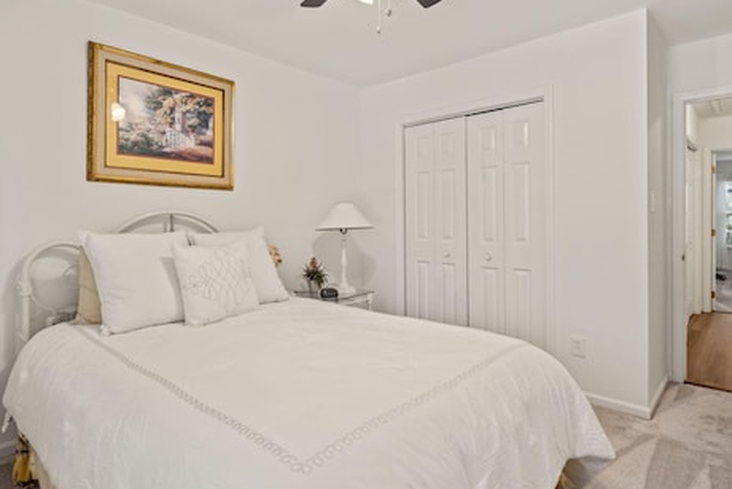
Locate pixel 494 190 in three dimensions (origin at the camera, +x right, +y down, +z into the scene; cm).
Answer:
(98, -43, 345)

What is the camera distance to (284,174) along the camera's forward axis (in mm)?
3535

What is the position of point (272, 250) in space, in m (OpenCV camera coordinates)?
(-0.69, 0.04, 3.23)

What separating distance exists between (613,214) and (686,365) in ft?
5.37

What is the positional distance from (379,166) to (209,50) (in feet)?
5.89

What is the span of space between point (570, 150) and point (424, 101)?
1.30 metres

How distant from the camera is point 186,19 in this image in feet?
8.73

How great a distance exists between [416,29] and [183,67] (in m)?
1.57

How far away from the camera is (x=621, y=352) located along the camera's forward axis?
2.92m

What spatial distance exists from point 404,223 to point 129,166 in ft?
7.61

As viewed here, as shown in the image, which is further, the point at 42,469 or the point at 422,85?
the point at 422,85

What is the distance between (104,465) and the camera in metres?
1.23

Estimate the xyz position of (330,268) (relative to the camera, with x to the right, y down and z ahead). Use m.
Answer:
(-0.33, 0.21, 4.02)

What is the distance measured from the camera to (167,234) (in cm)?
238

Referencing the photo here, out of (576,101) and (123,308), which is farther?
(576,101)

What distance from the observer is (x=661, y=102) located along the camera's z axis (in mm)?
3159

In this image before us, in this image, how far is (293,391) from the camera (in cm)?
137

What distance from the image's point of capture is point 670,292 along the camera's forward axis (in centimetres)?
345

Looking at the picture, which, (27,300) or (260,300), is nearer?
(27,300)

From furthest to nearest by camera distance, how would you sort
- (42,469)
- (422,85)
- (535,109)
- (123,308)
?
(422,85), (535,109), (123,308), (42,469)

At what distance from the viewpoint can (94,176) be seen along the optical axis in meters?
2.44

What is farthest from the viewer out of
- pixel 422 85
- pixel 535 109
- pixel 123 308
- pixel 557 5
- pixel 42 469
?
pixel 422 85

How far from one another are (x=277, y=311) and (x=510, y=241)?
1868 mm
